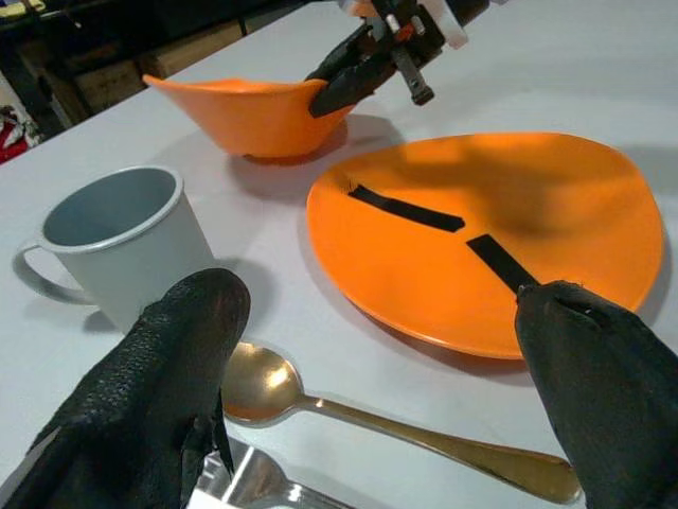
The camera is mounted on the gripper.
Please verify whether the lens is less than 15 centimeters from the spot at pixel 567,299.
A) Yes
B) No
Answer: A
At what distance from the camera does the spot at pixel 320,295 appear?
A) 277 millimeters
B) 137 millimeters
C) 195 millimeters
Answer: A
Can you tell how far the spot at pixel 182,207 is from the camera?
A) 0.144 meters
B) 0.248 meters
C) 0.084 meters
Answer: B
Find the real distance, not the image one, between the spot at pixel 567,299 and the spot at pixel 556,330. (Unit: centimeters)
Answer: 0.6 centimeters
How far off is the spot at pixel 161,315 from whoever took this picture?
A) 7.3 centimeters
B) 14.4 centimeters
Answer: A
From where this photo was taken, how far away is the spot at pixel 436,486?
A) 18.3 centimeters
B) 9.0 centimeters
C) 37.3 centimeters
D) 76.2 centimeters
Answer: A
